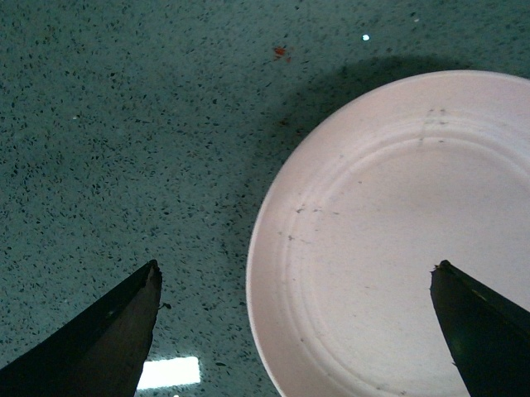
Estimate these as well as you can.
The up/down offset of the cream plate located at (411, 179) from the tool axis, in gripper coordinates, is 2.0 cm down.
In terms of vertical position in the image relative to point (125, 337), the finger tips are further up.
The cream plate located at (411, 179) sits 13.6 cm from the gripper's fingertips.
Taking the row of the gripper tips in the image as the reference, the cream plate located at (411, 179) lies above it.
